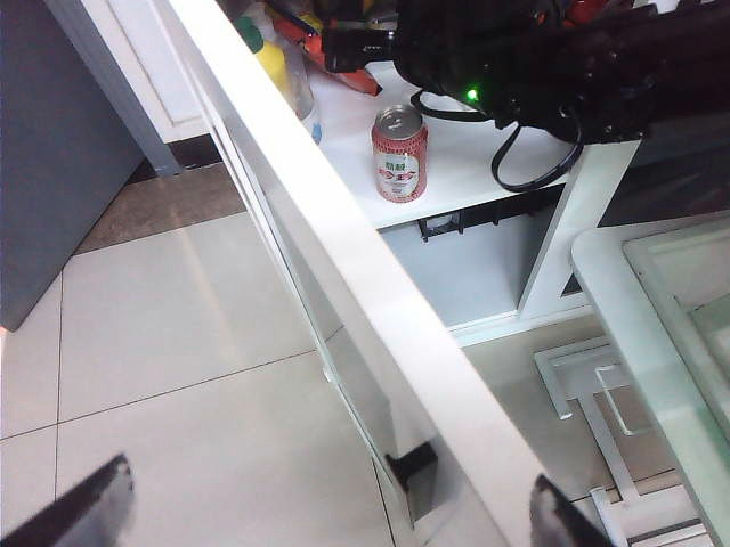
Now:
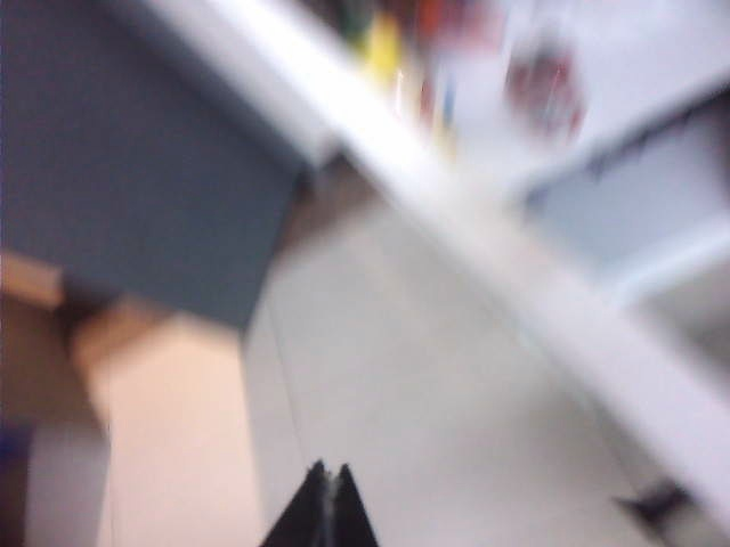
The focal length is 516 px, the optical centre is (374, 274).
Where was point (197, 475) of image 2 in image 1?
out of view
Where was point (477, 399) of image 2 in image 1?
[267, 430]
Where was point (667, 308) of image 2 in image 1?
hidden
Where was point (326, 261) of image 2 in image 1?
[143, 261]
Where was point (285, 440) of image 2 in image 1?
[39, 446]
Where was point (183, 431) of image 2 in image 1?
out of view
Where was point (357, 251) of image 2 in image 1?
[181, 259]
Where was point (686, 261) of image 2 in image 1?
[470, 337]
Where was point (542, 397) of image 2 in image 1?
[328, 436]
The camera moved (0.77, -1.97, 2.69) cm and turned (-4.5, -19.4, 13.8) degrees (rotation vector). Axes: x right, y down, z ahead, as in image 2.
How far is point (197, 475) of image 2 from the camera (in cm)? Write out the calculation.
In image 1: out of view, so can't triangulate
Depth by eye ~ 131.2 cm
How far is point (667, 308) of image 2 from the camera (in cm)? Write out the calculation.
In image 1: hidden, so can't triangulate
Depth by eye ~ 95.9 cm
